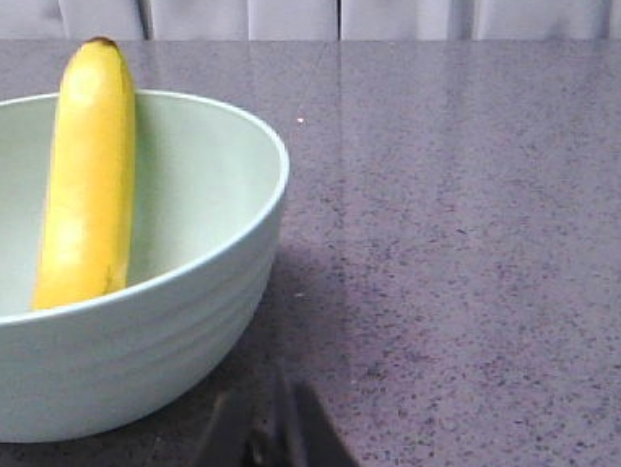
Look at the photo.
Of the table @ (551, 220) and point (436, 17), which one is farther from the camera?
point (436, 17)
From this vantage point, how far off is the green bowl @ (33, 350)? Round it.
about 24 cm
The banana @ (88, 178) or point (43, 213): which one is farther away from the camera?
point (43, 213)
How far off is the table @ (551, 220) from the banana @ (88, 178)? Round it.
about 27 cm
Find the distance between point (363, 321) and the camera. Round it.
about 39 cm
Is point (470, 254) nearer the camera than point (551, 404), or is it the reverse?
point (551, 404)
